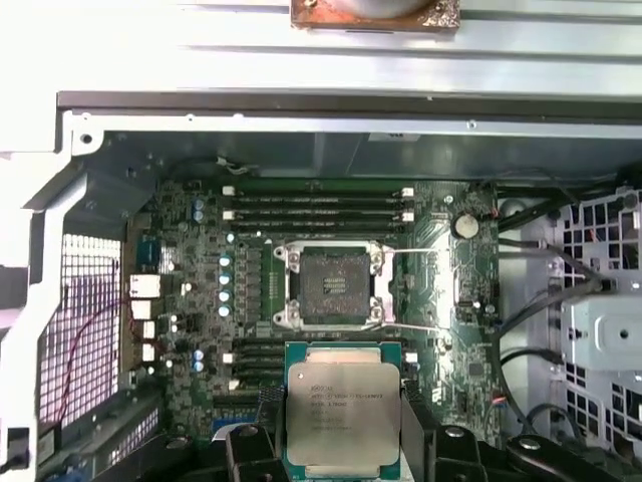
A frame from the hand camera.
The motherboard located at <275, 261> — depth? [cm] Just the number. 33.8
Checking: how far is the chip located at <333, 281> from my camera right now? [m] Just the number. 0.338
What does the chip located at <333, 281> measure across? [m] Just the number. 0.058
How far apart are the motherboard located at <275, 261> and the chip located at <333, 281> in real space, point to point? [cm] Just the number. 5.2
